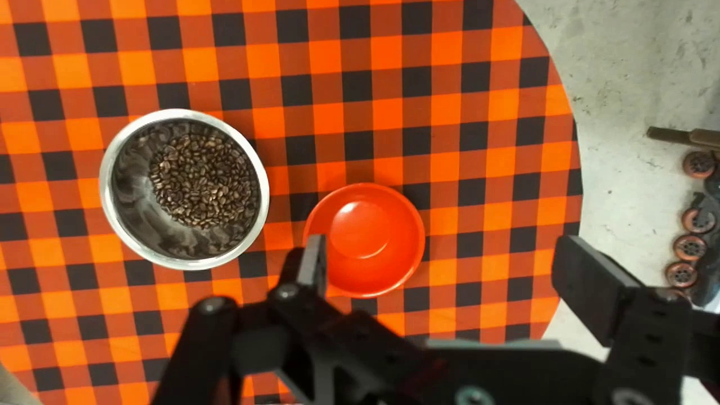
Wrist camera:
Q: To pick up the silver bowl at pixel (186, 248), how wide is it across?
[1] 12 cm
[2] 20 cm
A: 2
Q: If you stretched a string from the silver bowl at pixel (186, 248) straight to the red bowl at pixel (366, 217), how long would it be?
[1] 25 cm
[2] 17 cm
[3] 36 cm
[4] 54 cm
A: 1
